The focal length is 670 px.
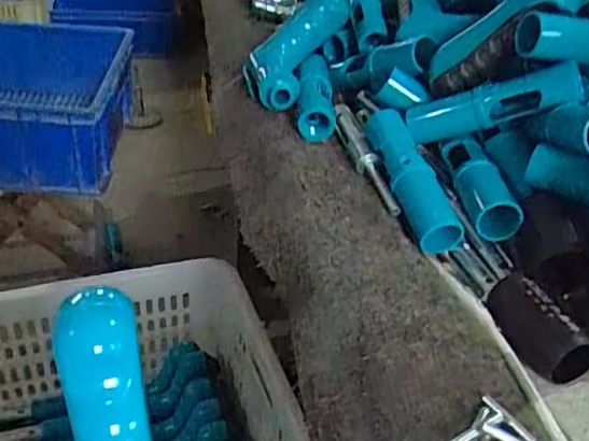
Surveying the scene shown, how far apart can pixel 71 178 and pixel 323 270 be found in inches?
23.99

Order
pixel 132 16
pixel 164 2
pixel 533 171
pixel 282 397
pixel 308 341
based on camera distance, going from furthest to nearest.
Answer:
pixel 132 16, pixel 164 2, pixel 282 397, pixel 533 171, pixel 308 341

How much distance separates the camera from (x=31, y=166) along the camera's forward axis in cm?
90.2

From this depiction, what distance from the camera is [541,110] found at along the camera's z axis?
429 millimetres

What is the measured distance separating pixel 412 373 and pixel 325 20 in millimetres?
295

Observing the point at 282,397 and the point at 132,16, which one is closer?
the point at 282,397

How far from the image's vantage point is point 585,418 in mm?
352

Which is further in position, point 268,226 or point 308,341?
point 268,226

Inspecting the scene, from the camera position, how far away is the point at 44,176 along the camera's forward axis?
91.6 centimetres

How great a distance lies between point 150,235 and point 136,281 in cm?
50.6

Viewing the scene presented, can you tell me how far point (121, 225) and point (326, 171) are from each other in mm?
916

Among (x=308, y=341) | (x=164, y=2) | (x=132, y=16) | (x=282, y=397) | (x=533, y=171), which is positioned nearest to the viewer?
(x=308, y=341)

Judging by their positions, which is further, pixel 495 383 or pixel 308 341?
pixel 308 341

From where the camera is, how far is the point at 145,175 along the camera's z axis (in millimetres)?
1333

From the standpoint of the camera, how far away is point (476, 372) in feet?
1.12

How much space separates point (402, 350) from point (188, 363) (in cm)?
55.1

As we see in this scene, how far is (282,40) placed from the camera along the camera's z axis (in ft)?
1.71

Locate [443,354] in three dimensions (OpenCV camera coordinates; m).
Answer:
(0.077, 0.069, 0.349)

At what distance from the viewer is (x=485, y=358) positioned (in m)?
0.35

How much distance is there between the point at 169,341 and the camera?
2.930ft

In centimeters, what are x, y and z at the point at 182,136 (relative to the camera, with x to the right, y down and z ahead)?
(-22.4, -16.9, 133.3)

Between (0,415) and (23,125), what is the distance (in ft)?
1.25

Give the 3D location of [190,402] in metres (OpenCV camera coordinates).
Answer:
(-0.132, 0.232, 0.846)
